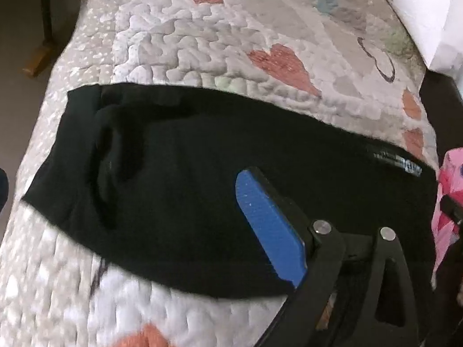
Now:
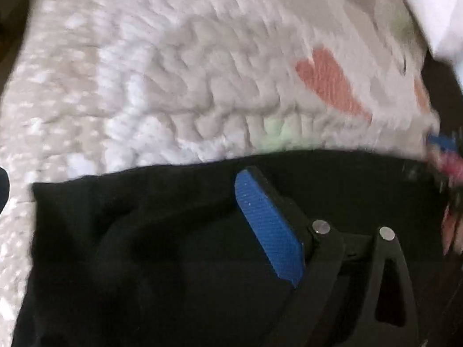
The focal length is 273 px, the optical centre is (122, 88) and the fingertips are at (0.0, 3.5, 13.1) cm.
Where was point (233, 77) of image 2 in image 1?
[194, 50]
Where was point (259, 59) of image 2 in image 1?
[216, 44]
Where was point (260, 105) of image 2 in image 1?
[211, 68]
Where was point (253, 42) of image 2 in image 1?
[215, 35]
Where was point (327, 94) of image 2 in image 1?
[275, 73]
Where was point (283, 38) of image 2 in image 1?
[244, 35]
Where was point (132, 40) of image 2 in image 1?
[135, 28]
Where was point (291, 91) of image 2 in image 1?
[237, 63]
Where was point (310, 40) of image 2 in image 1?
[272, 39]
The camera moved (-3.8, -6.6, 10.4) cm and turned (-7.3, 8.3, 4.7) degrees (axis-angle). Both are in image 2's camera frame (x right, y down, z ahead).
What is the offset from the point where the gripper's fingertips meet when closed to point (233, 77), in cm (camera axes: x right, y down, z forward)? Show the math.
Match in image 1: (194, 50)
Lens distortion: small
Without the rotation = (194, 50) rotated by (7.3, -8.3, -4.7) degrees = (150, 11)
Disparity in x = 150 - 233 = -83 px
Pixels from centre = 150 - 122 = 28 px
Depth = (focal length * move right - pixels from centre * move ahead) / disparity = (273 * (-3.8) - 28 * 10.4) / (-83) = (-1037.4 - 291.2) / (-83) = -1328.6 / (-83) = 16.0 cm
Right of the camera: about 7.0 cm
Down from the camera: about -0.7 cm
From the fingertips = (right, down, depth) - fingertips = (7.0, -0.7, 16.0) - (0.0, 3.5, 13.1) = (7.0, -4.2, 2.9) cm
Would closing now pinch that exact spot? no
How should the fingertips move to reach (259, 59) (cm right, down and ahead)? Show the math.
Match in image 1: (216, 44)
Lens distortion: large, but it has little effect on this depth
Without the rotation = (216, 44) rotated by (7.3, -8.3, -4.7) degrees = (170, 4)
Disparity in x = 170 - 259 = -89 px
Pixels from centre = 170 - 122 = 48 px
Depth = (focal length * move right - pixels from centre * move ahead) / disparity = (273 * (-3.8) - 48 * 10.4) / (-89) = (-1037.4 - 499.2) / (-89) = -1536.6 / (-89) = 17.3 cm
Right of the camera: about 9.6 cm
Down from the camera: about -2.1 cm
From the fingertips = (right, down, depth) - fingertips = (9.6, -2.1, 17.3) - (0.0, 3.5, 13.1) = (9.6, -5.6, 4.2) cm
Would closing now pinch that exact spot? no
